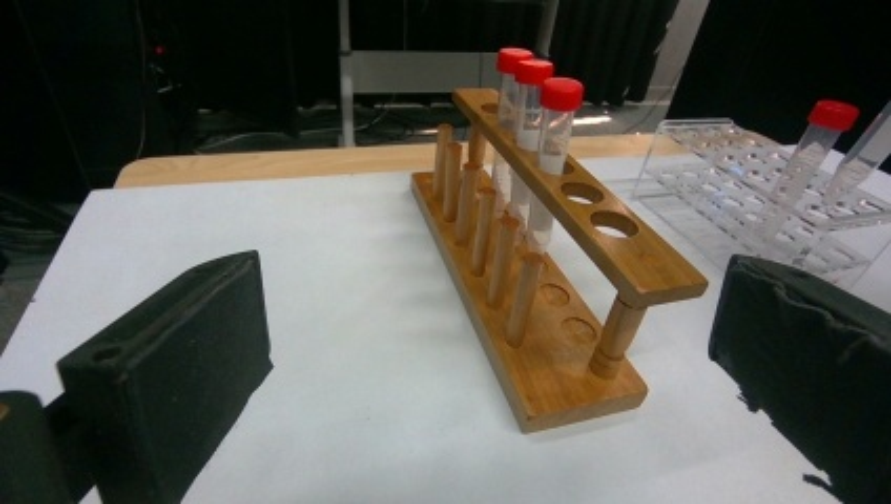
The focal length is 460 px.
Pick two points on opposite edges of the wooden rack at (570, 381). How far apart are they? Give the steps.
Actual size ≈ 10.3 cm
Edges: (475, 328), (601, 187)
Apparent size = √((601 - 475)² + (328 - 187)²) = 189 px
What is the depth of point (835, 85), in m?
1.10
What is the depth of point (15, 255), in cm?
114.9
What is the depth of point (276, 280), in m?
0.29
